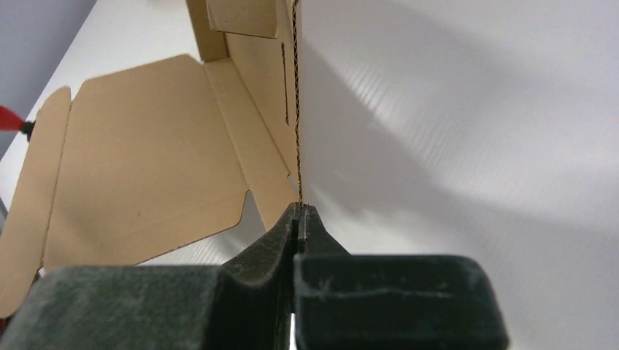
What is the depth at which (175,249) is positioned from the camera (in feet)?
0.642

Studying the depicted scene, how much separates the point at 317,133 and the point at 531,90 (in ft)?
0.504

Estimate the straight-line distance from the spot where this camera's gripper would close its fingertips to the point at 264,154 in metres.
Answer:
0.105

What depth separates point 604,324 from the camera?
15.9 centimetres

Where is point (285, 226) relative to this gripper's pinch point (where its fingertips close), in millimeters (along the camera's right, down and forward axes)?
(-5, 1, -34)

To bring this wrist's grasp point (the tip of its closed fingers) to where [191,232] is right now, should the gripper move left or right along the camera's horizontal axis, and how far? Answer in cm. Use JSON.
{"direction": "left", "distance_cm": 7.4}

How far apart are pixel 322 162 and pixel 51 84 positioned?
545mm

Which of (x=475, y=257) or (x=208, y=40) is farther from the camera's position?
(x=208, y=40)

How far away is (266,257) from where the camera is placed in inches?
3.42

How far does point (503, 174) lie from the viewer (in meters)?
0.197

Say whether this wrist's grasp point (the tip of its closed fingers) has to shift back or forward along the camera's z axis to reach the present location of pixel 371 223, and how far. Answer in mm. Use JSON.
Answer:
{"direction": "forward", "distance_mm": 76}

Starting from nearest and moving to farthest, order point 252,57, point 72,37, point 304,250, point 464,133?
point 304,250, point 464,133, point 252,57, point 72,37

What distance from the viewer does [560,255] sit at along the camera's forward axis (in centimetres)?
17.4

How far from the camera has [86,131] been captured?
0.267m

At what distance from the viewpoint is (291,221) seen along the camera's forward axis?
12.2 centimetres

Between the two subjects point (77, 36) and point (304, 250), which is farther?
point (77, 36)

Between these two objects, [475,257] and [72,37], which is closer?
[475,257]

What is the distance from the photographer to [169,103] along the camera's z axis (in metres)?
0.291

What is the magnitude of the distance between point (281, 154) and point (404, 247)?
110 millimetres

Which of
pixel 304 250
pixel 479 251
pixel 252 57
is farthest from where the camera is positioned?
pixel 252 57

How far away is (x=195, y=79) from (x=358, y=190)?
0.658 ft

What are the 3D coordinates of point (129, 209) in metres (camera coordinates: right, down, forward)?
(-0.126, 0.025, 0.214)

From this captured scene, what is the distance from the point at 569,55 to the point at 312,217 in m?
0.201

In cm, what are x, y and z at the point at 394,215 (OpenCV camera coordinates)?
(5.5, 2.9, 22.0)

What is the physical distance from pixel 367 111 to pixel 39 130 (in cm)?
28.2

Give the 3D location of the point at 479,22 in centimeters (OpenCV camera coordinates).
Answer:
(12.1, -11.2, 23.1)

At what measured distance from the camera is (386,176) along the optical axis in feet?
0.756
